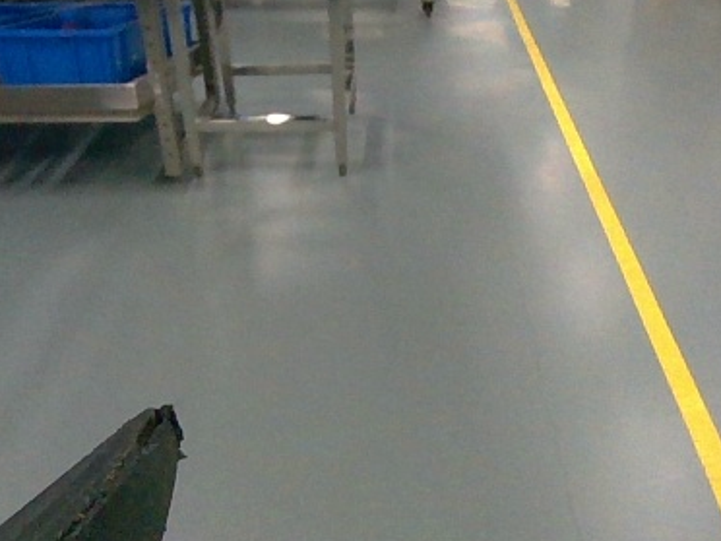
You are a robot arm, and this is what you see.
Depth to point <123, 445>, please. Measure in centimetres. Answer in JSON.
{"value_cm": 9.1}
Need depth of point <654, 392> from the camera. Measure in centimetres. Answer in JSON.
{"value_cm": 158.6}
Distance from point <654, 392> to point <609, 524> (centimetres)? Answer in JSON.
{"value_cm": 37.7}
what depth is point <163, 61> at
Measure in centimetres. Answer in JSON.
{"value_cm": 234.5}
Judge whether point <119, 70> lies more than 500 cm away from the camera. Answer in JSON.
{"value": false}
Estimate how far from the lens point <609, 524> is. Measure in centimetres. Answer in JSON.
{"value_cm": 131.2}
